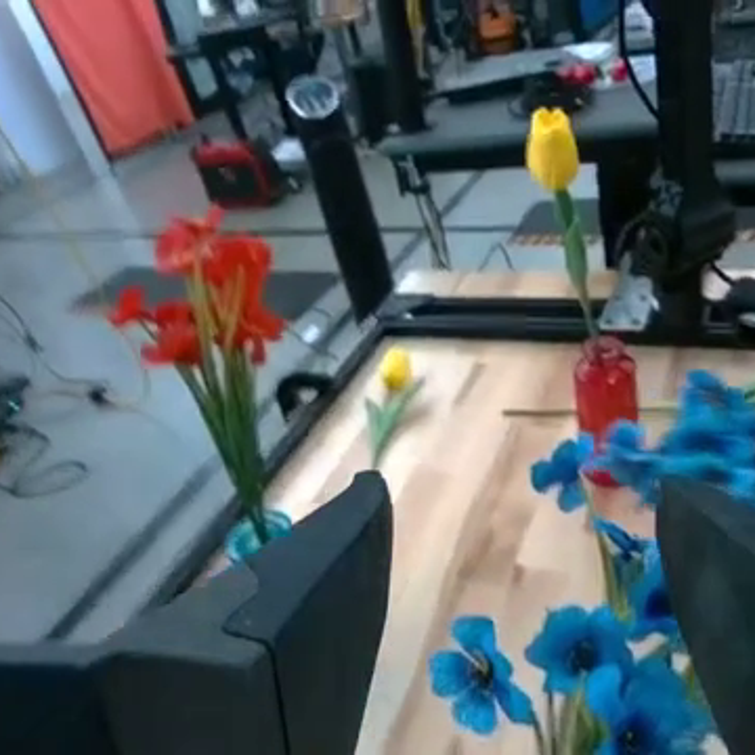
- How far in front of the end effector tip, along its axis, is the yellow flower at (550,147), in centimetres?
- 33.0cm.
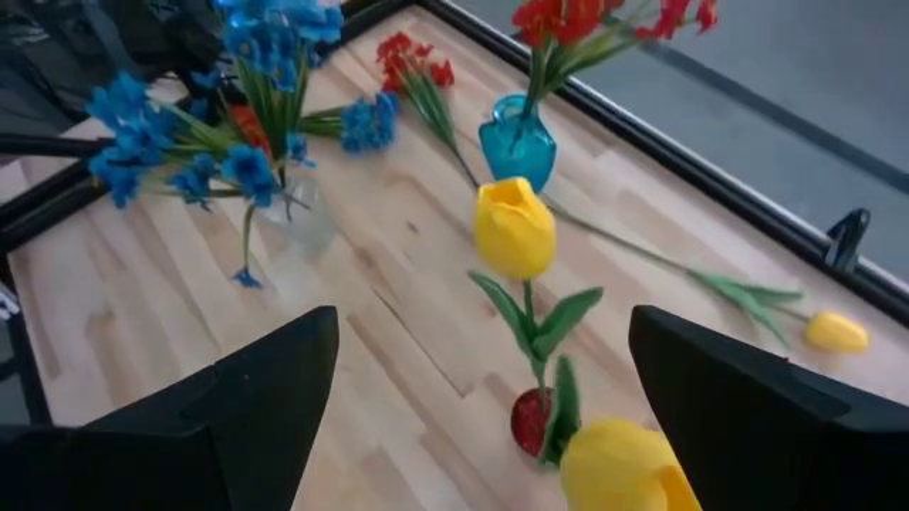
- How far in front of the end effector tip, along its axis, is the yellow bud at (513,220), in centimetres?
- 6.8cm.
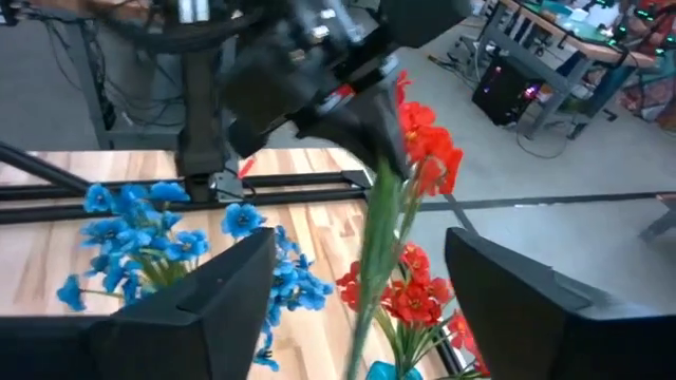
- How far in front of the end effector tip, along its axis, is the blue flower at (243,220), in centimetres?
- 19.1cm.
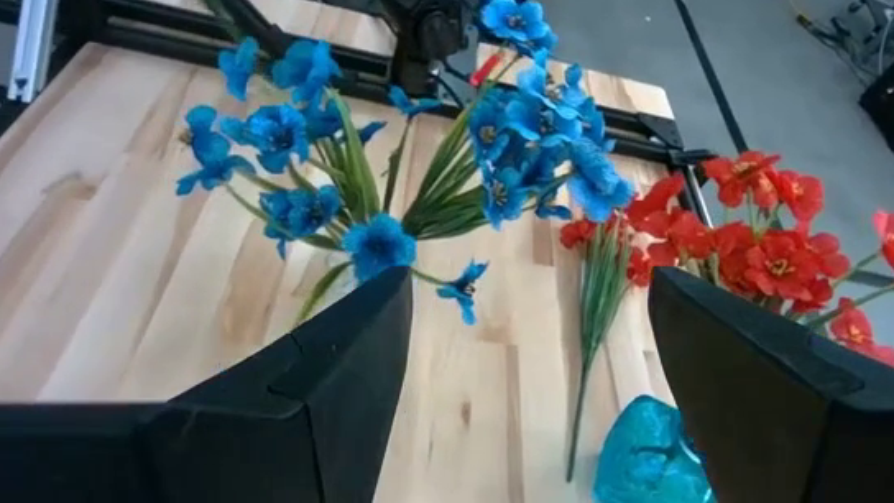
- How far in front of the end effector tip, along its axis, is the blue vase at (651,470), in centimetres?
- 18.5cm.
